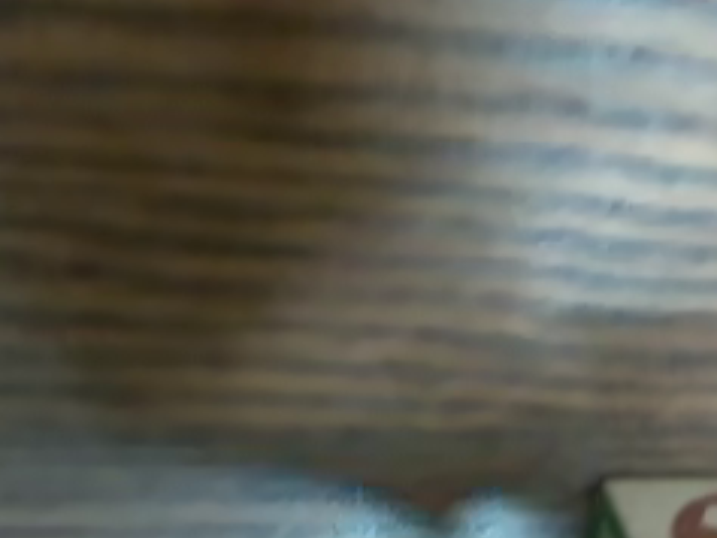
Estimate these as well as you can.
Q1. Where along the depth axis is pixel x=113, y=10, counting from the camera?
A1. Maybe 88 millimetres.

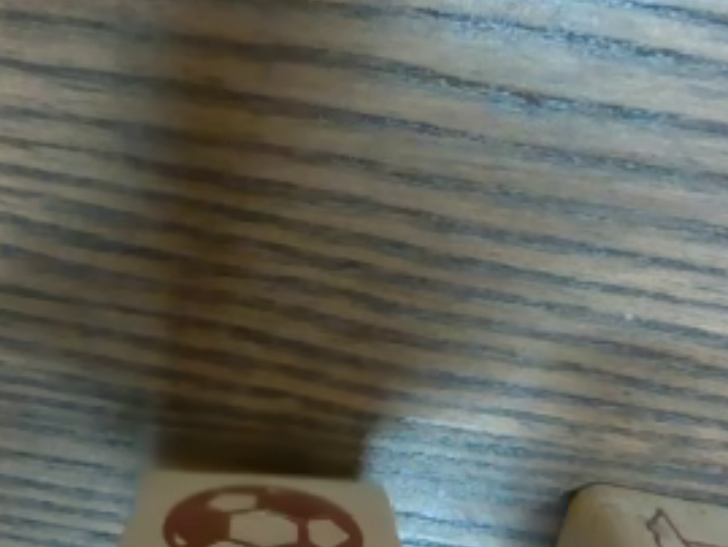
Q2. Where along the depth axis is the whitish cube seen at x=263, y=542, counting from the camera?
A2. Maybe 92 millimetres.

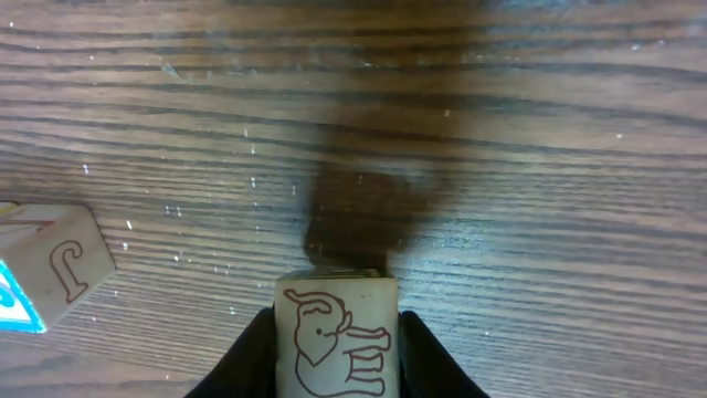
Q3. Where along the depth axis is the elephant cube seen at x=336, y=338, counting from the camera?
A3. Maybe 83 millimetres.

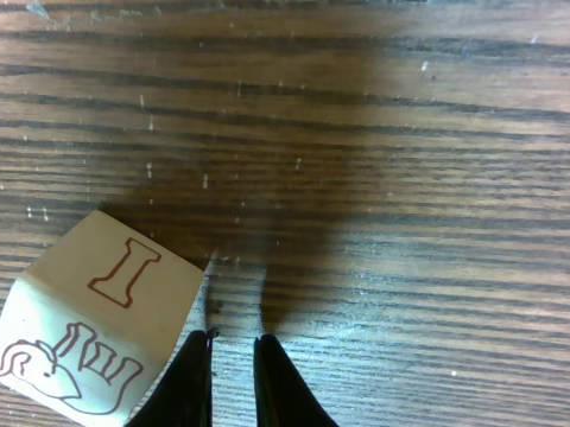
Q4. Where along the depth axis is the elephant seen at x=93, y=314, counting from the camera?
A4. Maybe 69 millimetres.

